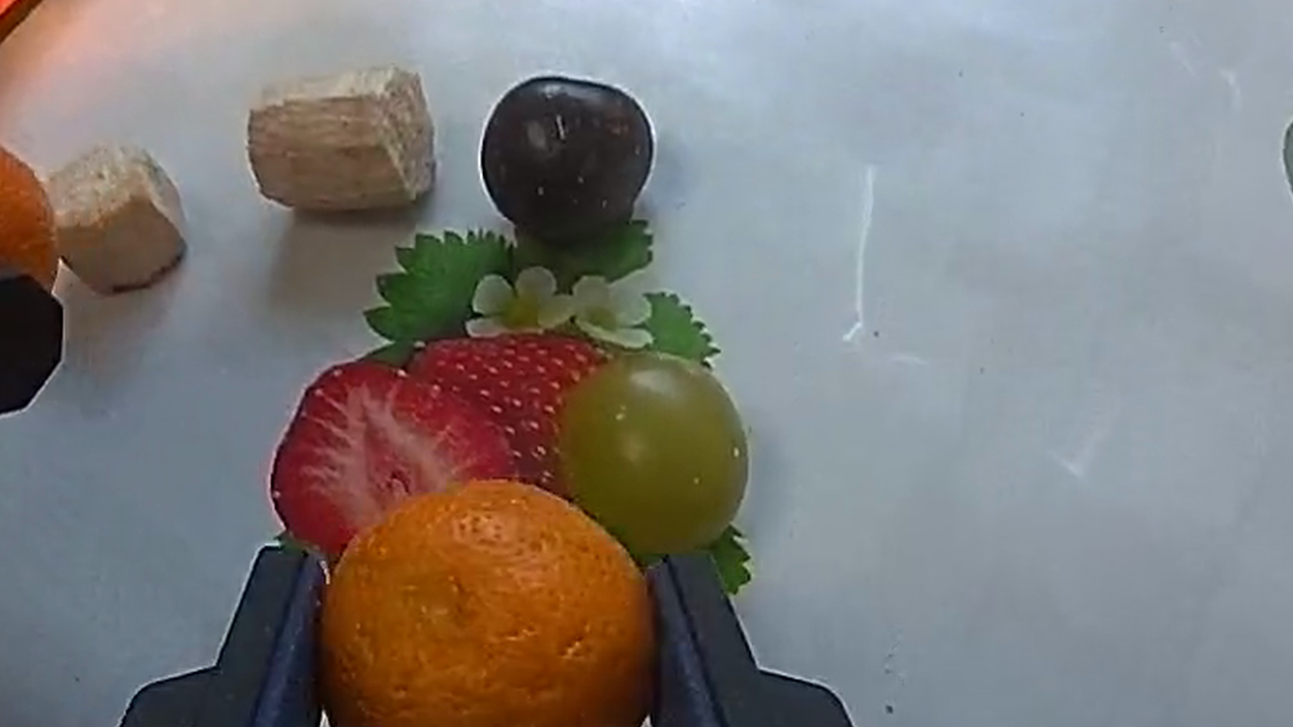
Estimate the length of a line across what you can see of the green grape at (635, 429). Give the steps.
Actual size: about 2.8 cm
Edges: (584, 378), (730, 524)
Size in the image = sqrt((730 - 584)^2 + (524 - 378)^2) = 206 px
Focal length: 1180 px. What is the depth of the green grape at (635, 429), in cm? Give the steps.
Distance from the camera = focal length * actual size / size in the image = 1180 * 2.8 / 206 = 16.0 cm
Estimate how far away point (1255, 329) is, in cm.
16.4
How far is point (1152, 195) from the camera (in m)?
0.18
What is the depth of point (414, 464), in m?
0.18
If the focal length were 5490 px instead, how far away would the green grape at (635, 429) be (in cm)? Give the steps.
Distance from the camera = focal length * actual size / size in the image = 5490 * 2.8 / 206 = 74.6 cm
